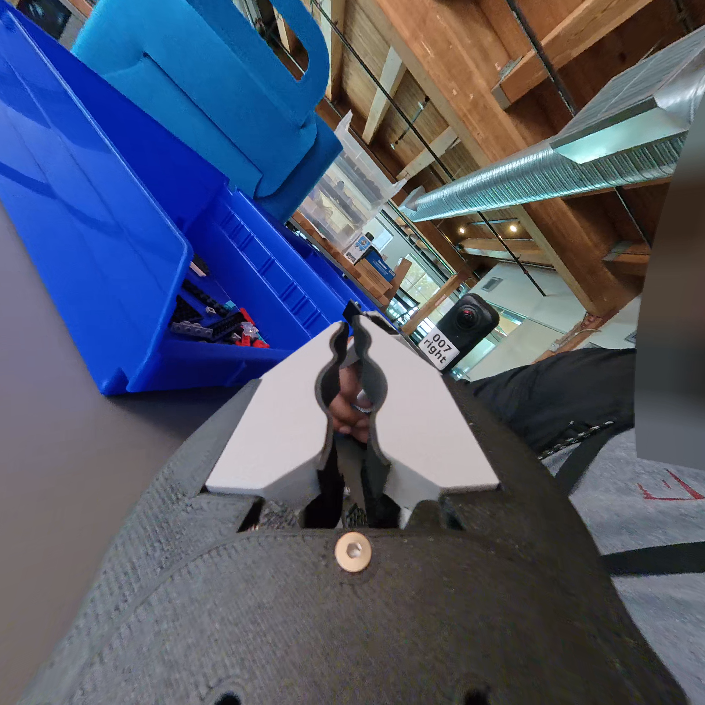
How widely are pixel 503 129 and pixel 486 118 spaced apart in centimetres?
21.7

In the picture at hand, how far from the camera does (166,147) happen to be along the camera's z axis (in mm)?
322

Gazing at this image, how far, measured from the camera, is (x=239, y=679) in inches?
1.51

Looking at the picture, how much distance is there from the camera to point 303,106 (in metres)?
0.43

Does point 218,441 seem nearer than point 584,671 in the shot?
No

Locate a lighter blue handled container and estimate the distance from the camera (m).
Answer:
(209, 95), 0.407 m

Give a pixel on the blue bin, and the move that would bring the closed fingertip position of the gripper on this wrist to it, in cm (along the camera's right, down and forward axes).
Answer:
(114, 228), offset (-11.9, -4.5, -0.5)

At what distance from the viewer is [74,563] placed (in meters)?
0.11

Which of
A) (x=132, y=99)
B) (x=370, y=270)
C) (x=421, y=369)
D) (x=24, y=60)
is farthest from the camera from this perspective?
(x=370, y=270)

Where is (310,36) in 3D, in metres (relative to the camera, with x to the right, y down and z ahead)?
(-0.055, -0.415, 0.388)

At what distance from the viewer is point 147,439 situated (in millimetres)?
161

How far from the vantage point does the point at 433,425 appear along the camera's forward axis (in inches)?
3.11

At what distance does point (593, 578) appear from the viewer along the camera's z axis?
51 millimetres

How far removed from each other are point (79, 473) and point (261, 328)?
0.779 ft

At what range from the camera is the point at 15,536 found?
0.10 m

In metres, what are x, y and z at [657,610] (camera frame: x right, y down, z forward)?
(0.202, 0.171, 0.196)

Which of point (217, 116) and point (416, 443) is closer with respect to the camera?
point (416, 443)

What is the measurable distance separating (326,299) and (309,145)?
0.956 ft

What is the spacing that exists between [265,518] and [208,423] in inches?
1.30
